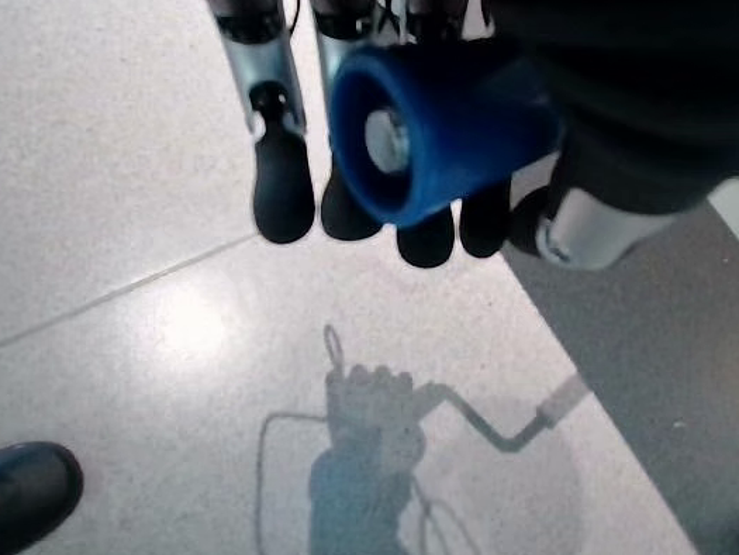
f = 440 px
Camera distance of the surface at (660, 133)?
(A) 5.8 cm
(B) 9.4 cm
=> A
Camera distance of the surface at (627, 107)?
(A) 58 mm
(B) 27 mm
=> A
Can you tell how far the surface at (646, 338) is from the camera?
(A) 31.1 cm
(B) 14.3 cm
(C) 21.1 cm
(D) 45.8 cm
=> D
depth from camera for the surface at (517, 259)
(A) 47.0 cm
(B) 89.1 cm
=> A
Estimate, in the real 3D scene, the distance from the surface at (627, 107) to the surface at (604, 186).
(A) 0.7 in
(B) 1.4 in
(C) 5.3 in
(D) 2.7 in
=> A
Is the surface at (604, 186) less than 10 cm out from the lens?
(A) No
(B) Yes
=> B
